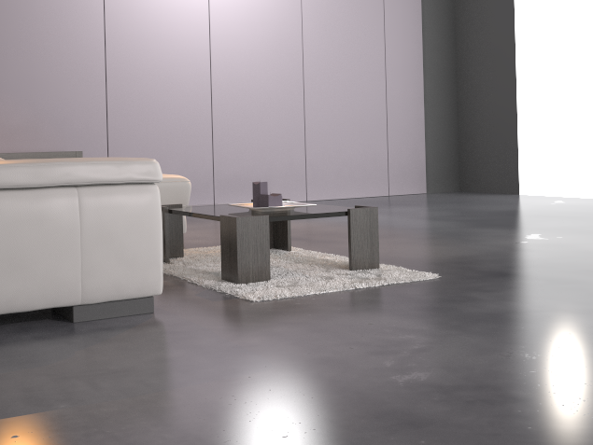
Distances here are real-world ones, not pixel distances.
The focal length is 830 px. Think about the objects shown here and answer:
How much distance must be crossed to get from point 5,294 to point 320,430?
1311 mm

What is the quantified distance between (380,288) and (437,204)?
4.21 meters

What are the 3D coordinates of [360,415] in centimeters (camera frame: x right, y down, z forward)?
(13, 40, 177)

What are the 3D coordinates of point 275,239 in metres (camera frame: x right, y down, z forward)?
(-0.11, 0.09, 4.42)

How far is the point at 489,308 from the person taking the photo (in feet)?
9.34

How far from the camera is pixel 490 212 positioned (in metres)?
6.49

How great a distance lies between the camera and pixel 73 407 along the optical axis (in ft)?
6.07

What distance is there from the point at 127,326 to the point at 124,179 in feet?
1.58

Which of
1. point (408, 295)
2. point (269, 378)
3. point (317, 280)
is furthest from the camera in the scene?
point (317, 280)

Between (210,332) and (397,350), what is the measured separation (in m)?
0.59

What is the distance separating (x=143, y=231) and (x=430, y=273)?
1321 millimetres

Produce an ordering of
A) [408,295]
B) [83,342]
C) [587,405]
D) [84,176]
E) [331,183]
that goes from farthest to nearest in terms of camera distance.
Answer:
[331,183] > [408,295] > [84,176] > [83,342] > [587,405]

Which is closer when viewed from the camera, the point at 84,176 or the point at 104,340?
the point at 104,340

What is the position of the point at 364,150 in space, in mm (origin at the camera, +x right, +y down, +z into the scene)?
(692, -733, 8424)

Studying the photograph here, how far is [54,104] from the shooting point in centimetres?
676

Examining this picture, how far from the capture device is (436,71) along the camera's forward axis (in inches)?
349

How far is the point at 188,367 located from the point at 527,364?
2.81 feet

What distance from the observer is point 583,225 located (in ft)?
17.7

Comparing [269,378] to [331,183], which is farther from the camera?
[331,183]

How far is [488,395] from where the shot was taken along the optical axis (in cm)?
190

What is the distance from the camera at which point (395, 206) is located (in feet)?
23.8

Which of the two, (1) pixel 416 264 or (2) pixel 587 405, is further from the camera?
(1) pixel 416 264

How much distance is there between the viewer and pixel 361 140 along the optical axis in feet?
27.6
